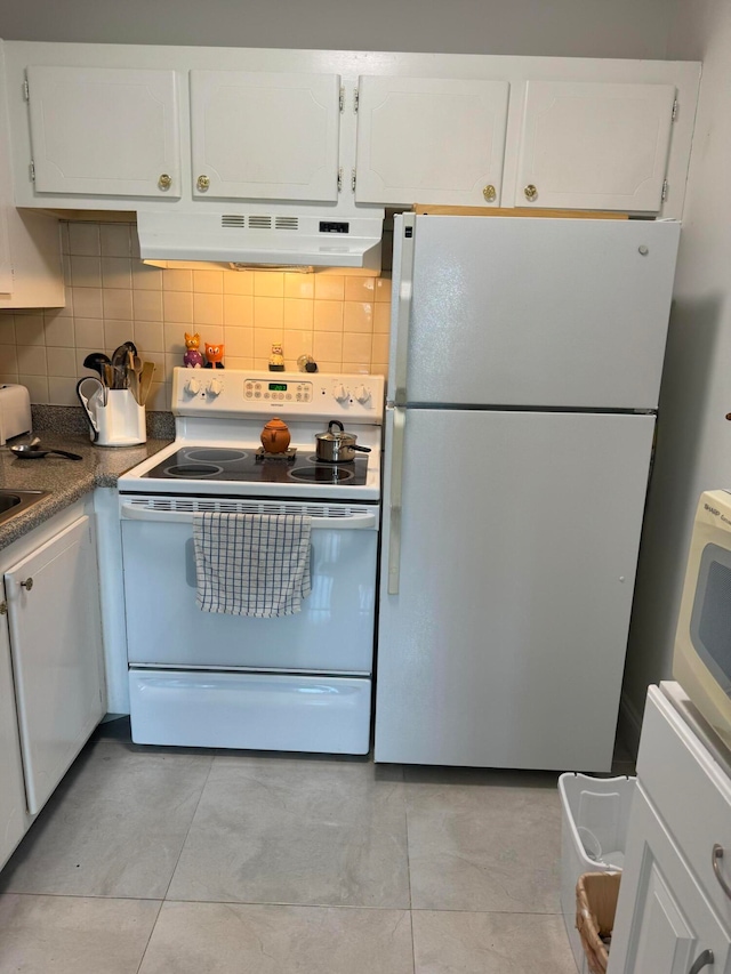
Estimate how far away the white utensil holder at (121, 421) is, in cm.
247.7
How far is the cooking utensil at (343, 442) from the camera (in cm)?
228.7
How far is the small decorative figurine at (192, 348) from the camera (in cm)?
258.4
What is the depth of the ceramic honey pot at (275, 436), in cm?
236.9
